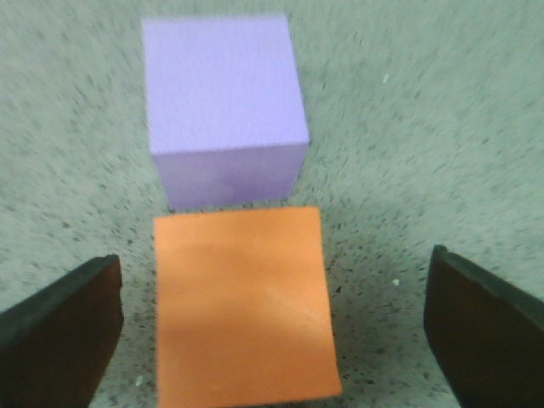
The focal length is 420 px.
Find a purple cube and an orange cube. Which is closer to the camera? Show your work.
Purple cube: at (229, 136), depth ≈ 15.9 cm
Orange cube: at (244, 331), depth ≈ 13.5 cm
Depths: 13.5 < 15.9
Closer to the camera: orange cube
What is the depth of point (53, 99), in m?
0.225
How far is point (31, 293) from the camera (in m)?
0.187
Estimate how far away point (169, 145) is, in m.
0.156
